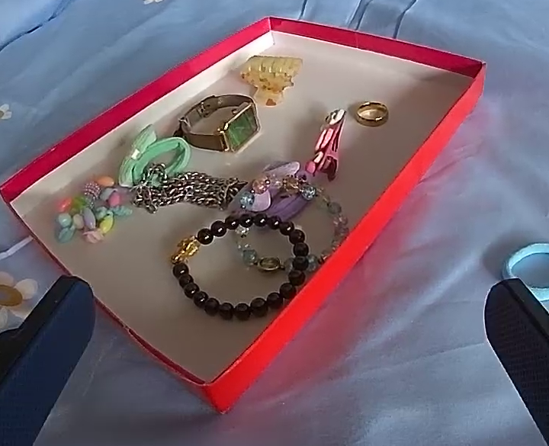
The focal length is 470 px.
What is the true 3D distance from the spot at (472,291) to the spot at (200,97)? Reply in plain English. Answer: About 26.5 centimeters.
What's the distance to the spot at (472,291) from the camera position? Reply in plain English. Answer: It's roughly 19.6 centimeters from the lens.
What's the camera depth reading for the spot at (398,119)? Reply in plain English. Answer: I'd say 30.9 centimeters.
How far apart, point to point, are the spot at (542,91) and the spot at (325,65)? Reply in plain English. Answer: About 18.0 centimeters, straight-line.
